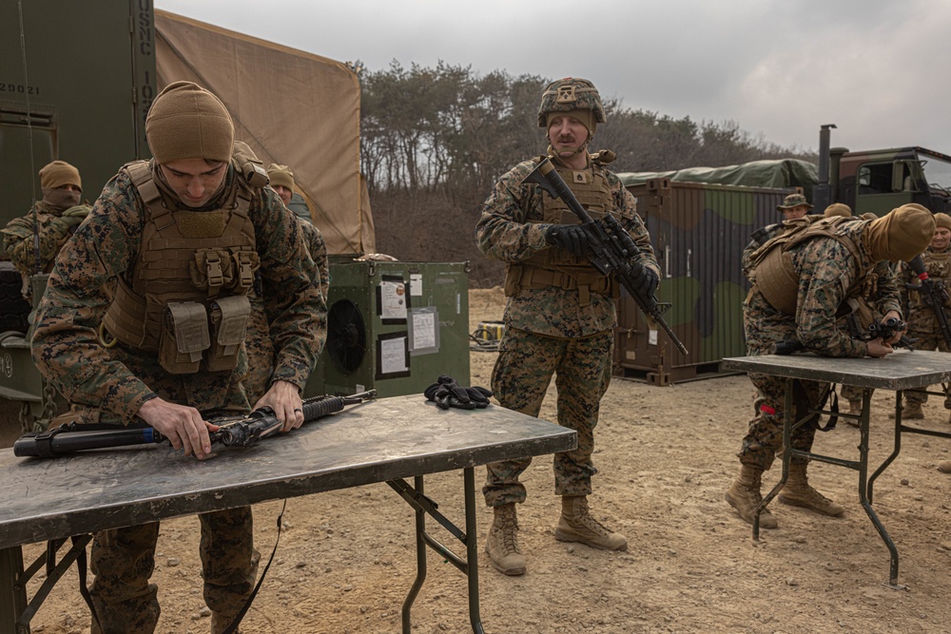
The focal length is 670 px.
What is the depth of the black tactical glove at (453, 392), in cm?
233.0
